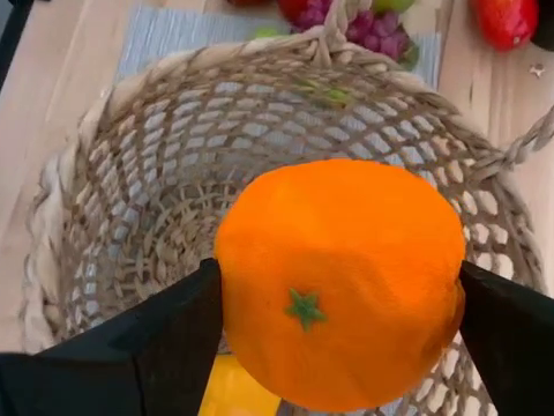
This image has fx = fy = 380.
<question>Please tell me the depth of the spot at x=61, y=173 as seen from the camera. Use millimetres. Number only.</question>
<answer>156</answer>
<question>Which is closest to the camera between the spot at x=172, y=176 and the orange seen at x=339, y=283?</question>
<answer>orange seen at x=339, y=283</answer>
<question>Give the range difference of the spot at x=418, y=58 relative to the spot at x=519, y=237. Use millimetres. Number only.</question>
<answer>225</answer>
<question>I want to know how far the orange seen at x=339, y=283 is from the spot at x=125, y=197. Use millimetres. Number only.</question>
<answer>328</answer>
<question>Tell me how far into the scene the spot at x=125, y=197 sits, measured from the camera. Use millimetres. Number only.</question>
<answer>371</answer>
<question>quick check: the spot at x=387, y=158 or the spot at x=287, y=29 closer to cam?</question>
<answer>spot at x=387, y=158</answer>
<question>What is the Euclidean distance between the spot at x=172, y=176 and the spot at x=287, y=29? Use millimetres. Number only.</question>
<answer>214</answer>
